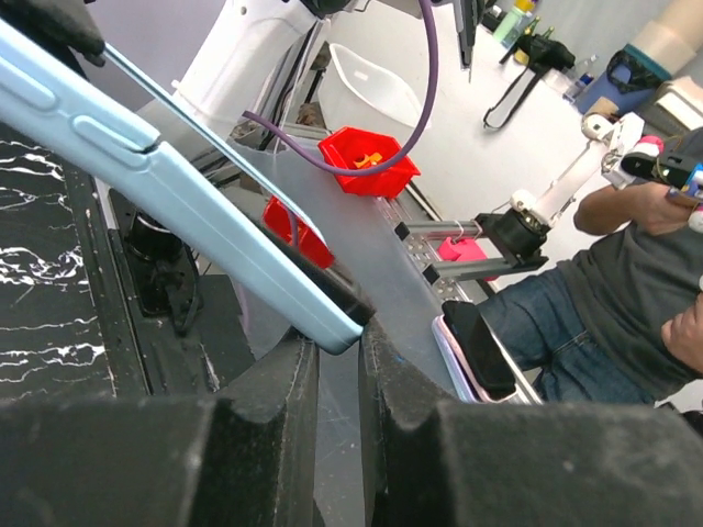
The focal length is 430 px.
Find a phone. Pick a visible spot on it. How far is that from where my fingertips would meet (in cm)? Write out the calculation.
Where the fingertips would meet: pixel (338, 319), depth ≈ 14.9 cm
Phone: pixel (479, 348), depth ≈ 66.1 cm
Ahead = object depth − fingertip depth = 66.1 − 14.9 = 51.2 cm
Right of the fingertips ≈ 21.1 cm
Down from the fingertips ≈ 10.7 cm
Distance = √(ahead² + right² + down²) = √(51.2² + 21.1² + 10.7²) = 56.4 cm
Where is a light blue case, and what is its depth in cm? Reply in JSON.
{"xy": [47, 103], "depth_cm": 7.0}
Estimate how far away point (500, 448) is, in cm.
3.1
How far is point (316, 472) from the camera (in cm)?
45.1
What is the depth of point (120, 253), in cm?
50.7
